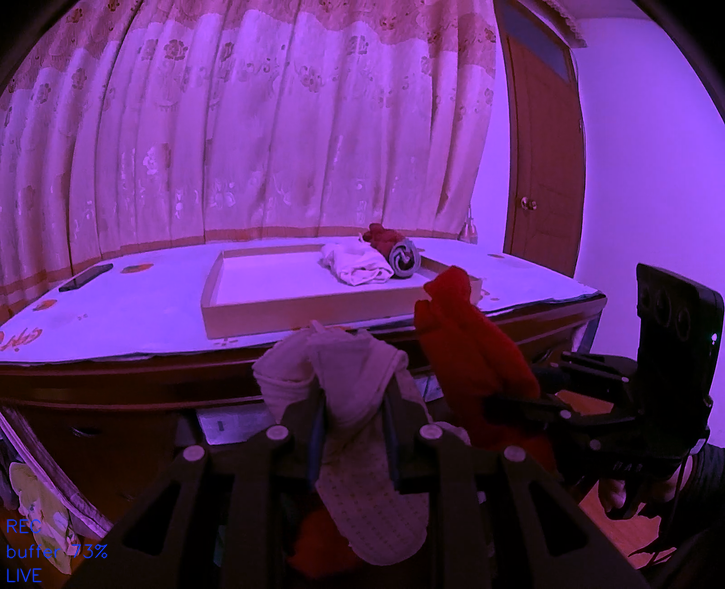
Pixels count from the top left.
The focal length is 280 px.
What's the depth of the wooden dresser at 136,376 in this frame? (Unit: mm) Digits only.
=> 169
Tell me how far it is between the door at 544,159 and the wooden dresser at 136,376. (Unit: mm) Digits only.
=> 1633
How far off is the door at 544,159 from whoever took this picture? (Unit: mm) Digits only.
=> 1006
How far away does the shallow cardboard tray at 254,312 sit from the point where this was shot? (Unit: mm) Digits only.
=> 219
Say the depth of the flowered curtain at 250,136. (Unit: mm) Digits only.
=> 578
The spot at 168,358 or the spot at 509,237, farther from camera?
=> spot at 509,237
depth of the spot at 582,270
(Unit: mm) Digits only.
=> 1411
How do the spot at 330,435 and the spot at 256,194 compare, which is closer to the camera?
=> spot at 330,435
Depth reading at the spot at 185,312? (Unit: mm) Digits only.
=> 256
